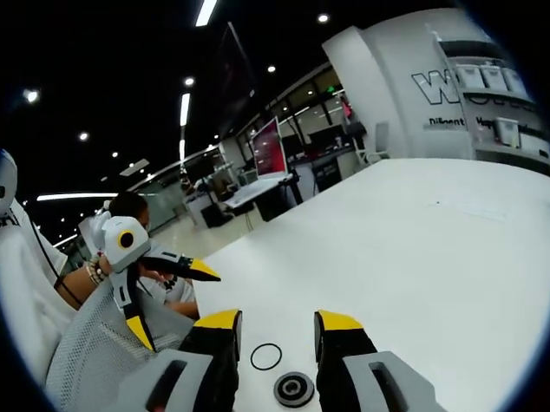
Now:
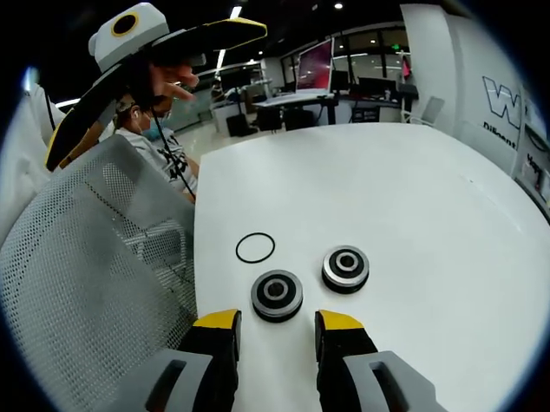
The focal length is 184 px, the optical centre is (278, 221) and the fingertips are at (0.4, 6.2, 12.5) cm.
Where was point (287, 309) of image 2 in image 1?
[303, 398]
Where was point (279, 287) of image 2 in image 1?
[294, 385]
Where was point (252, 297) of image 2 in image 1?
[275, 395]
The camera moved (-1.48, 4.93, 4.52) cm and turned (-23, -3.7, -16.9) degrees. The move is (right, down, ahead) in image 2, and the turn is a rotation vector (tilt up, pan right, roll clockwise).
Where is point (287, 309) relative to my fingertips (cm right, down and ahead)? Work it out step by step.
Match in image 1: (303, 398)
Lens distortion: too large to triangulate
Estimated depth ~ 12.6 cm
Right of the camera ~ 0.7 cm
Down from the camera ~ 6.6 cm
Offset = (right, down, depth) - fingertips = (0.7, 6.6, 12.6) - (0.4, 6.2, 12.5) = (0.3, 0.4, 0.1) cm
Between the fingers? yes
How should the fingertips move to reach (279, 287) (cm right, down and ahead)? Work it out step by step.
Match in image 1: (294, 385)
Lens distortion: too large to triangulate
Estimated depth ~ 14.0 cm
Right of the camera ~ 0.1 cm
Down from the camera ~ 5.3 cm
Offset = (right, down, depth) - fingertips = (0.1, 5.3, 14.0) - (0.4, 6.2, 12.5) = (-0.3, -0.9, 1.5) cm
Between the fingers? maybe
